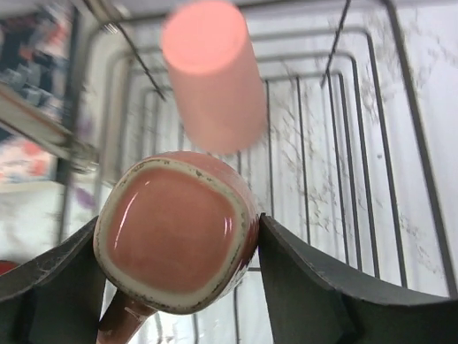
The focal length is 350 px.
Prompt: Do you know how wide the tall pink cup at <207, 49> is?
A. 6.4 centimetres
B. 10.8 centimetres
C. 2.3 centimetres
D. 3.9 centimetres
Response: A. 6.4 centimetres

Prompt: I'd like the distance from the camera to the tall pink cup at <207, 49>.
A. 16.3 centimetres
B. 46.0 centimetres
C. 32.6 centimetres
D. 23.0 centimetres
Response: D. 23.0 centimetres

